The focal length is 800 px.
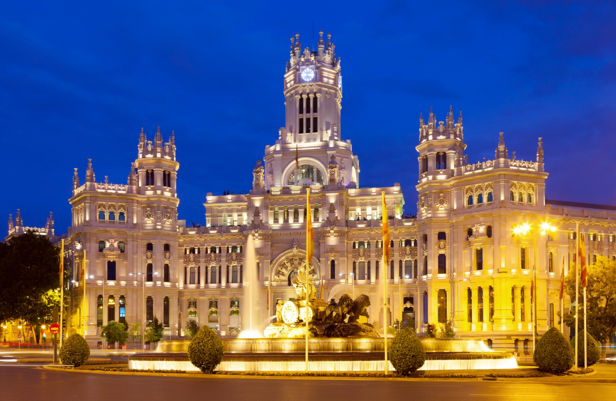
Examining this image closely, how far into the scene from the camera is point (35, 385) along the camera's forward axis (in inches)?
1464

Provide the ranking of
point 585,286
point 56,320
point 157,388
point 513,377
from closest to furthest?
point 157,388 < point 513,377 < point 585,286 < point 56,320

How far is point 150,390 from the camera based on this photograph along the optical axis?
3388 cm

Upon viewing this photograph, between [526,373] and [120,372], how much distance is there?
22.8 meters

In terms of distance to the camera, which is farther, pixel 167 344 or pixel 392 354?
pixel 167 344

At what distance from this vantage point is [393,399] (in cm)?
2997

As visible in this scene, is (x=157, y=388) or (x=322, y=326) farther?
(x=322, y=326)

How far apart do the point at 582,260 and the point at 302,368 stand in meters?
21.3

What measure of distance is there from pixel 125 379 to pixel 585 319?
1093 inches

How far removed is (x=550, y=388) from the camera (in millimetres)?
35906

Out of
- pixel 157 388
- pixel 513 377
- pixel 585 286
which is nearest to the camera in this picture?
pixel 157 388

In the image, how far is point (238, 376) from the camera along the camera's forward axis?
41750mm

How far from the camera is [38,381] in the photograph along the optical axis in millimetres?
39969

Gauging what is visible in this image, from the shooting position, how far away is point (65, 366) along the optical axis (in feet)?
172

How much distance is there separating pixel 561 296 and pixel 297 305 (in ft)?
70.5

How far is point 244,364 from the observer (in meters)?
44.5

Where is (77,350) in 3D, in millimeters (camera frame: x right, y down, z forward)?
(-14710, 9571, 51062)

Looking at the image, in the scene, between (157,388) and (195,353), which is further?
(195,353)

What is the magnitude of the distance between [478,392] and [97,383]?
57.2 feet

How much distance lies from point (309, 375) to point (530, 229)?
3406 centimetres

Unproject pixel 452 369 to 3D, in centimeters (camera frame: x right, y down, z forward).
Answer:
(815, 955, 4525)

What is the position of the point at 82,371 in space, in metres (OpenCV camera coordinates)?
(-13.54, 10.29, 48.19)

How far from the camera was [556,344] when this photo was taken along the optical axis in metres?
44.4
